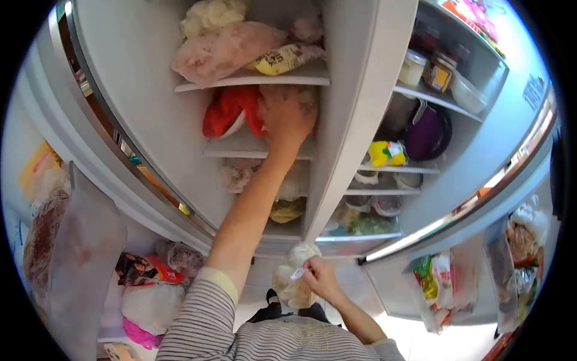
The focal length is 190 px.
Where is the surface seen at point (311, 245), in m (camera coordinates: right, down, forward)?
(0.077, 0.193, 0.468)

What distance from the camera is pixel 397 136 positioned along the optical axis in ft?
1.68

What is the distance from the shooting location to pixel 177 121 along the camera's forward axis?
1.133 ft

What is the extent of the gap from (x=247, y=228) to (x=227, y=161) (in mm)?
399

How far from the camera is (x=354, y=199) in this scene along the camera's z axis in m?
0.83

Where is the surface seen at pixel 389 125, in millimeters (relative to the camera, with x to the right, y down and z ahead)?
(327, -148, 483)

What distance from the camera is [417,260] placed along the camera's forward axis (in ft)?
1.75

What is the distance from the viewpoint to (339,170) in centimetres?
28.4

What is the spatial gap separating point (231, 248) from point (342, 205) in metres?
0.77

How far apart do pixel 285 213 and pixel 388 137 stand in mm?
467

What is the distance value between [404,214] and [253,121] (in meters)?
0.76

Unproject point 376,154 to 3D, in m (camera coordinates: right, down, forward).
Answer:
(0.266, -0.056, 0.478)

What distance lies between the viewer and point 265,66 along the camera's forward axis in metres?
0.25

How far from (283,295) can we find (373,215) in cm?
65.2

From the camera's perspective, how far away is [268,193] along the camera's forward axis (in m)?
0.30

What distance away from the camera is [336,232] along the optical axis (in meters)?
0.94

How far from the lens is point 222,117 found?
0.43 m
